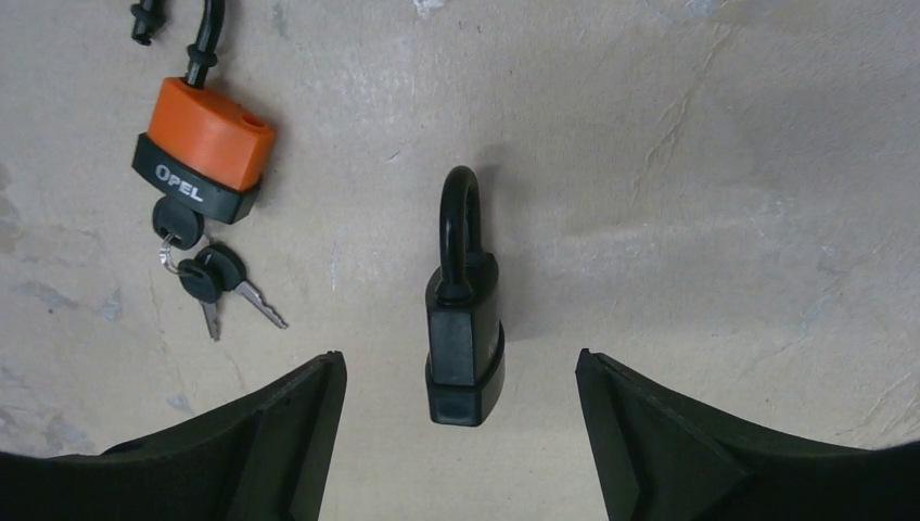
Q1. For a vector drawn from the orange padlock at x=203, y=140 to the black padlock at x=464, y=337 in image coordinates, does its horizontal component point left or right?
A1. Right

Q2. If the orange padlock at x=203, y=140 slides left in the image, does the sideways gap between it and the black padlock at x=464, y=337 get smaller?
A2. No

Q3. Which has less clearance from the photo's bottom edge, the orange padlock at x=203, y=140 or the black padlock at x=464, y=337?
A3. The black padlock

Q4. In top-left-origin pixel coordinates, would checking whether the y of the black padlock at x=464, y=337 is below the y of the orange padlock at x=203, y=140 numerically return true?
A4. No

